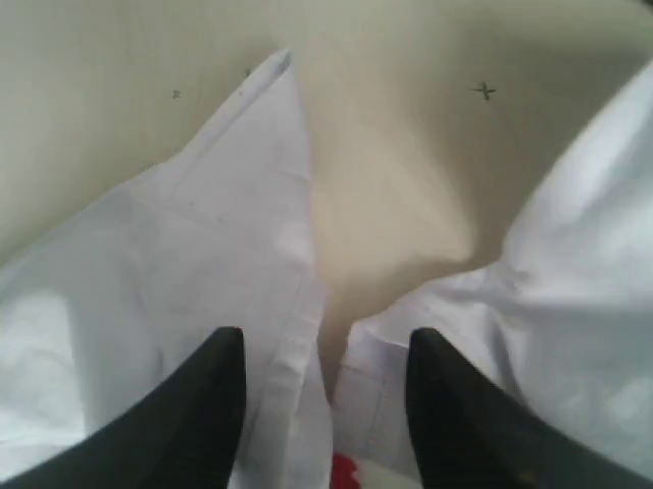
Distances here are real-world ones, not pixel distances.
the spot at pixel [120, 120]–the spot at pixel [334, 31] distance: 105 millimetres.
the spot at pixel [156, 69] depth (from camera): 230 millimetres.
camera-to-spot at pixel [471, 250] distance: 193 millimetres.
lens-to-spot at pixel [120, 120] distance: 219 millimetres.
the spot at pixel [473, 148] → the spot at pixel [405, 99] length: 37 millimetres.
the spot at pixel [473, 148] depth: 212 millimetres.
